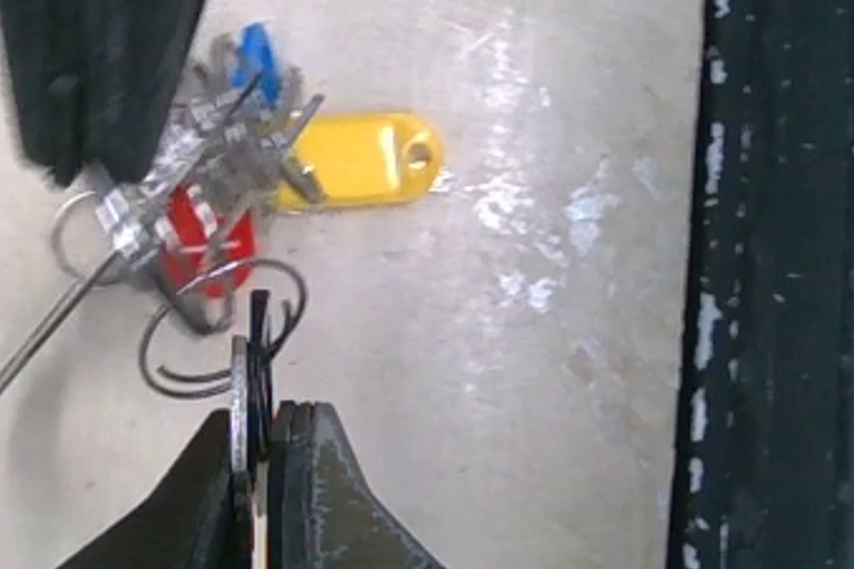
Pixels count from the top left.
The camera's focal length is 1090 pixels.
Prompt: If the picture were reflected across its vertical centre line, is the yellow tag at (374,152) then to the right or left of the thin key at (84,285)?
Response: Left.

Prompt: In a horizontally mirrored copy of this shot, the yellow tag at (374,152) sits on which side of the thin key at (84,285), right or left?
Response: Left.

